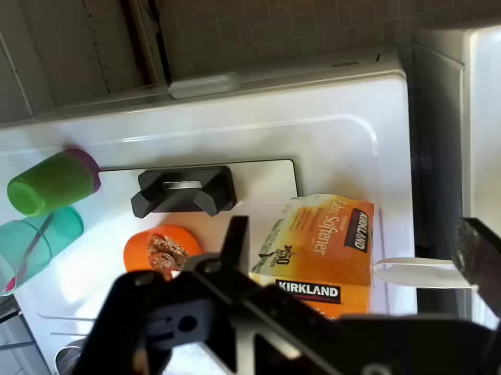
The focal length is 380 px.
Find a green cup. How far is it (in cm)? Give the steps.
Location: (2, 258)
Edges: (11, 221), (37, 272)
Span in the image = √((37 − 11)² + (272 − 221)²) = 57 px
Physical span ≈ 8.6 cm
Distance = focal length × physical span / span in the image = 380 × 8.6 / 57 = 57.3 cm
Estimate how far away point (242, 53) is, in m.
1.375
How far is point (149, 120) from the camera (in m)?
0.542
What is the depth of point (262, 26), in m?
1.323
